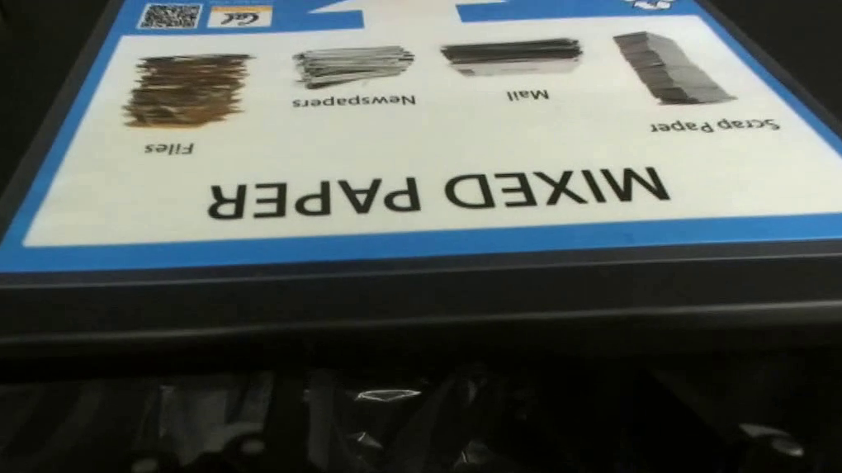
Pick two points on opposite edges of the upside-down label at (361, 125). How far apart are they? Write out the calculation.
Real size ≈ 28.3 cm
Endpoints: (53, 138), (807, 107)
Apparent size = √((807 − 53)² + (138 − 107)²) = 755 px
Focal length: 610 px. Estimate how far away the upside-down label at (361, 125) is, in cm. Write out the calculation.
Distance from the camera = focal length × real size ÷ apparent size = 610 × 28.3 ÷ 755 = 22.9 cm
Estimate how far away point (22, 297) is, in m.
0.170
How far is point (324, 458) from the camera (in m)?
0.543
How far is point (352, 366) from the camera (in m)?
0.171
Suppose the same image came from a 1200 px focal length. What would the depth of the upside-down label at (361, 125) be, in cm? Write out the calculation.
Distance from the camera = focal length × real size ÷ apparent size = 1200 × 28.3 ÷ 755 = 45.0 cm
